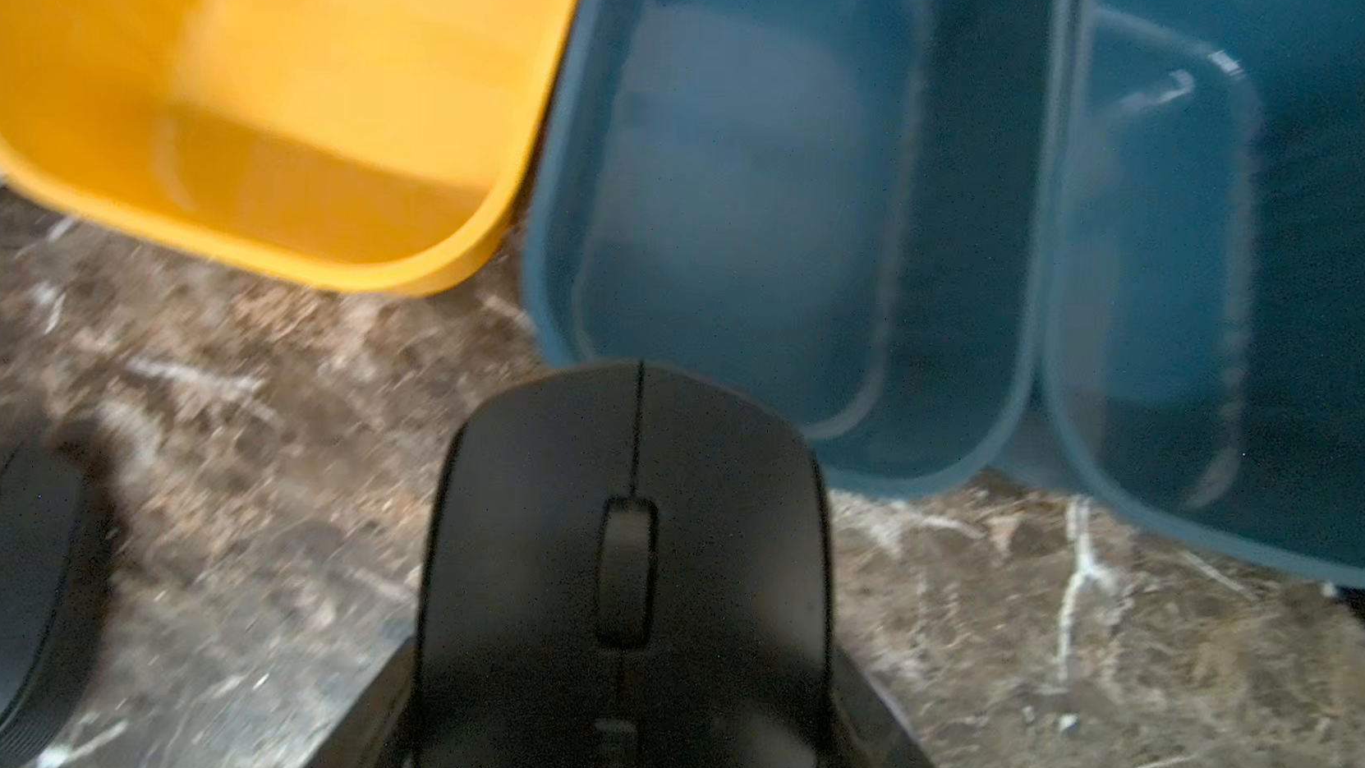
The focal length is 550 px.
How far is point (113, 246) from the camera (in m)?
0.213
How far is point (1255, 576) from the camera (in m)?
0.248
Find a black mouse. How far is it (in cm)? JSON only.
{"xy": [622, 686], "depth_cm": 6.6}
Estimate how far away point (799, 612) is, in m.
0.070
